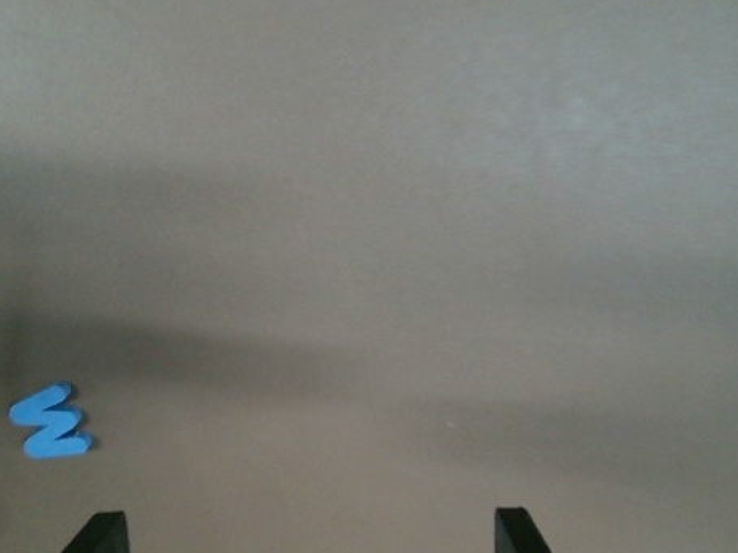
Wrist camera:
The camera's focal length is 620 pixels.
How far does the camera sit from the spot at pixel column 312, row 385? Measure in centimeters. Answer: roughly 32.3 cm
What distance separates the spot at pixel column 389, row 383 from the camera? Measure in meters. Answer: roughly 0.325 m
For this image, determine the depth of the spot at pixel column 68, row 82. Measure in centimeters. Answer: roughly 28.6 cm
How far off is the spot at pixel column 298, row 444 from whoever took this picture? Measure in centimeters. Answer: roughly 32.9 cm
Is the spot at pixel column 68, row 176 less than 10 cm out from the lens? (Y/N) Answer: N
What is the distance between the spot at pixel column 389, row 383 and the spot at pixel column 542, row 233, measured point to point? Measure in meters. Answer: roughly 0.109 m
